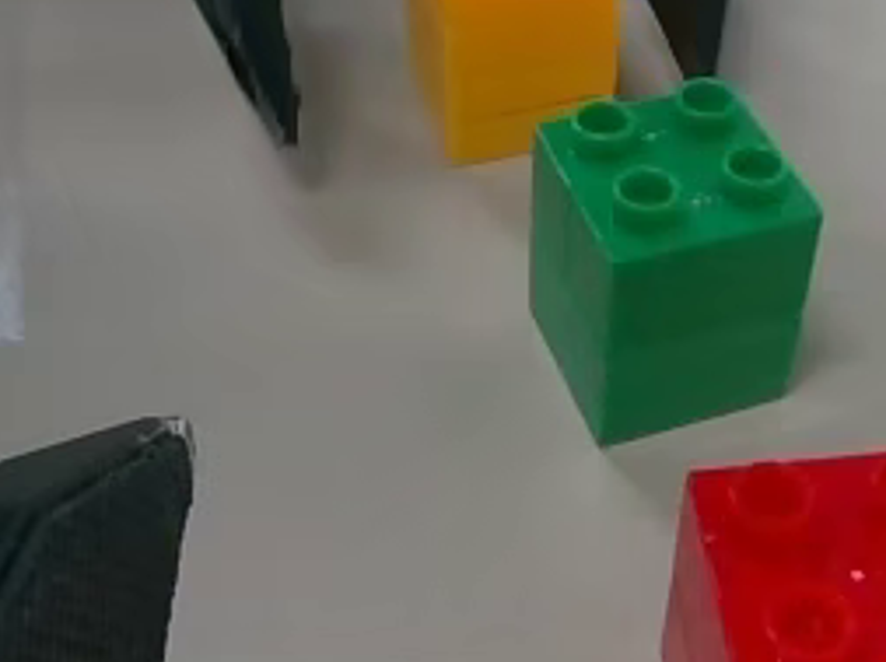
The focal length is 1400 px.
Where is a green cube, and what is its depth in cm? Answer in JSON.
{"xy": [677, 229], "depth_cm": 17.8}
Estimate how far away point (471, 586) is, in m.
0.178
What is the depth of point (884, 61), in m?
0.258
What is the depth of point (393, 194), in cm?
23.1
